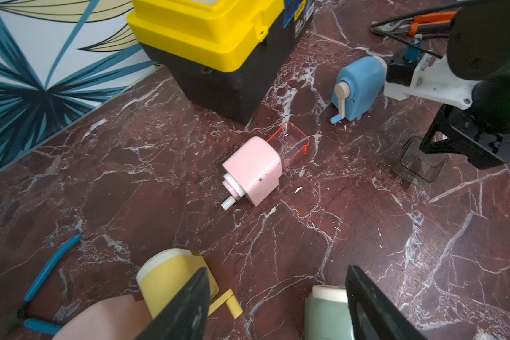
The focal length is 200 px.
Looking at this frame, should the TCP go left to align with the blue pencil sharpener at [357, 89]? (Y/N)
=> N
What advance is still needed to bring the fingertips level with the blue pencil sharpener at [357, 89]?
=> That'd be 25.9cm.
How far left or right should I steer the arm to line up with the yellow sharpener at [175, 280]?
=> It comes to 10.4cm to the left.
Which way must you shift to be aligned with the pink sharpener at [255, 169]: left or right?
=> For the pink sharpener at [255, 169], it's left.
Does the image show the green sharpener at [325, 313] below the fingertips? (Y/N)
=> Y.
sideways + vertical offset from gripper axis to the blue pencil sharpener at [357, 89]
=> In gripper coordinates, pointing the fingers straight at the blue pencil sharpener at [357, 89] calls for a shift of 12.2cm to the right and 4.1cm up.
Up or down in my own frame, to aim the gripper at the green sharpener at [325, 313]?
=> To aim directly at the green sharpener at [325, 313], the end effector must shift, in its own frame, down.
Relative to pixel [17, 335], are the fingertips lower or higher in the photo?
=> The fingertips are higher in the photo.
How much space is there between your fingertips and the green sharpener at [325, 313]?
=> The fingertips are 13.0cm from the green sharpener at [325, 313].
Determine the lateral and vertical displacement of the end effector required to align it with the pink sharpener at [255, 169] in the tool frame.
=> To center the pink sharpener at [255, 169] on the tool axis, the gripper moves 2.8cm to the left and 3.5cm down.
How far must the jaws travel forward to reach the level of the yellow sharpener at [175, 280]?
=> Looks like 6.7cm.
